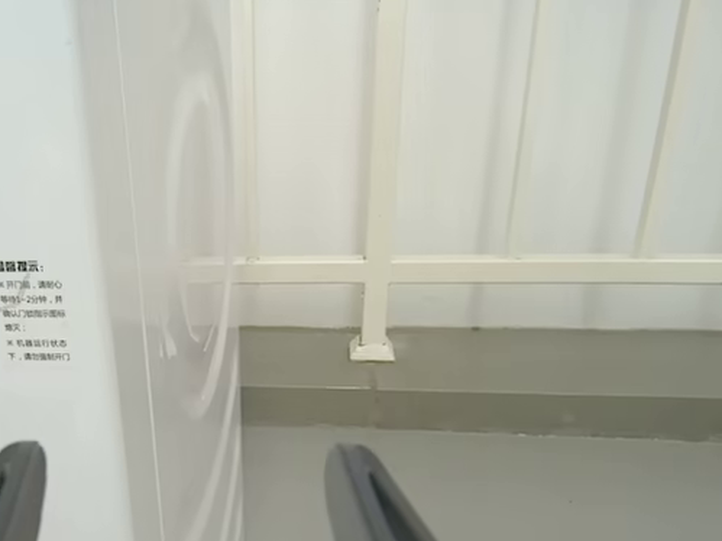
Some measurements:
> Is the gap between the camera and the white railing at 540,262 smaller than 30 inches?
No.
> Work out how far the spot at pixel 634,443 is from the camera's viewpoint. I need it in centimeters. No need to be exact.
Approximately 114 centimeters.
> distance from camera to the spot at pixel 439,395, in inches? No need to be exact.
Maybe 45 inches.
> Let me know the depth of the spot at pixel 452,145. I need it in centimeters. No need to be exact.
120 centimeters.
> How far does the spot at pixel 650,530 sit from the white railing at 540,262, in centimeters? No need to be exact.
Roughly 41 centimeters.
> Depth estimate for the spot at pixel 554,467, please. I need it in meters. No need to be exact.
It's about 1.07 meters away.
